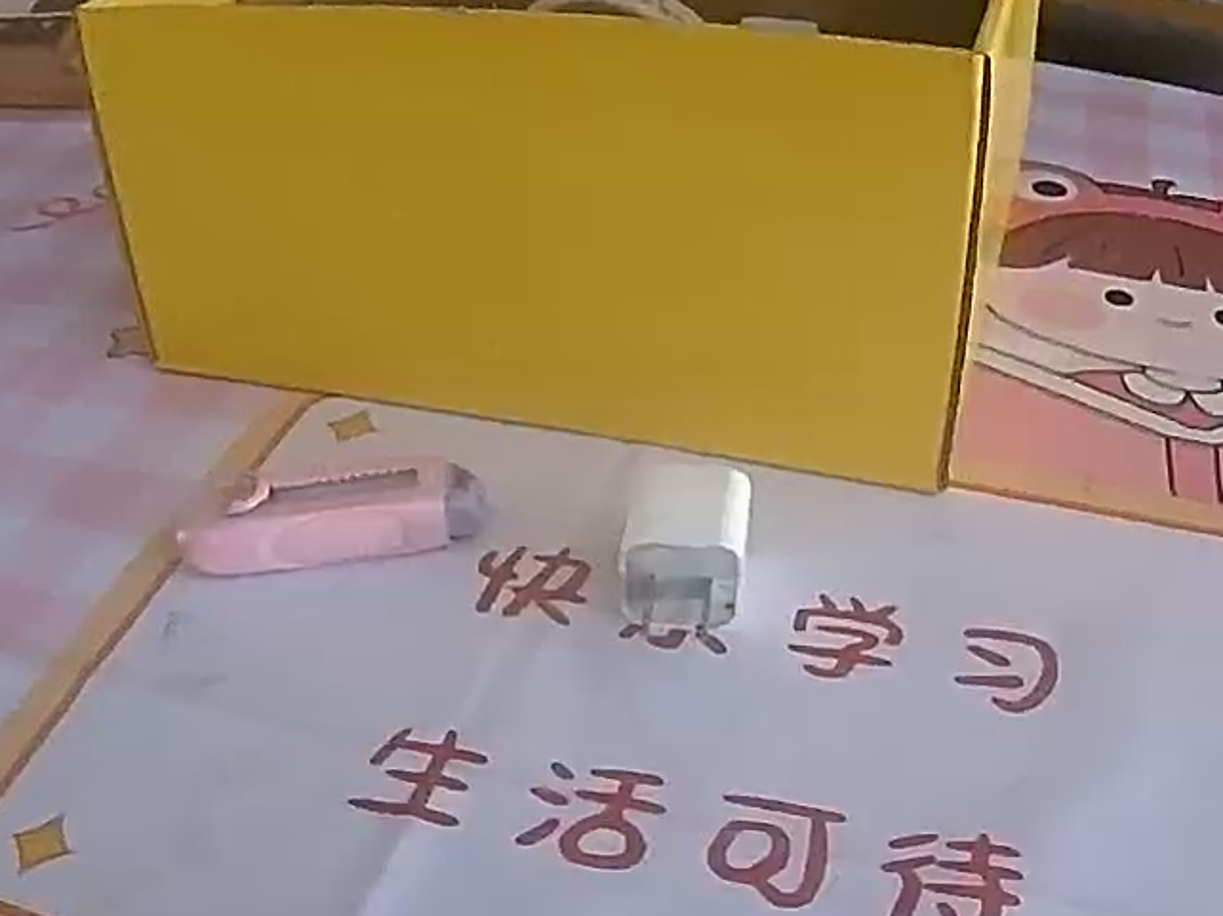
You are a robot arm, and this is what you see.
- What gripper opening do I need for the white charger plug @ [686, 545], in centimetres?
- Approx. 2.8 centimetres
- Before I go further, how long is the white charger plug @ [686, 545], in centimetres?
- Approx. 4.0 centimetres
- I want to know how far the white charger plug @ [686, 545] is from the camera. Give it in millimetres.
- Approx. 306 millimetres
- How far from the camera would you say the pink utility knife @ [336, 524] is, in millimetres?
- Approx. 335 millimetres
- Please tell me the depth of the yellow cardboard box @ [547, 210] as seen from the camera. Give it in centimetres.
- Approx. 33.3 centimetres
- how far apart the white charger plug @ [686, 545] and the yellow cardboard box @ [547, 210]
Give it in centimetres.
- Approx. 9.3 centimetres
